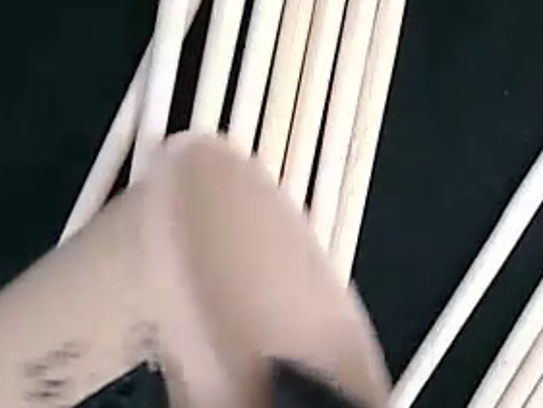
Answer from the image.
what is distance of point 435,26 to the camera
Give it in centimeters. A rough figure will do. It's 18 centimeters away.
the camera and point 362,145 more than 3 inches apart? yes
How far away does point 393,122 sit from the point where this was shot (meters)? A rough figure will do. Somewhere near 0.19 meters.
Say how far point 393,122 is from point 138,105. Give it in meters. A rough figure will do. 0.05 meters or so.
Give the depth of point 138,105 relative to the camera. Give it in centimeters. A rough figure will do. Close to 18 centimeters.
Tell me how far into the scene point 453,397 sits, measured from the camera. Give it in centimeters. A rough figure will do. Close to 21 centimeters.
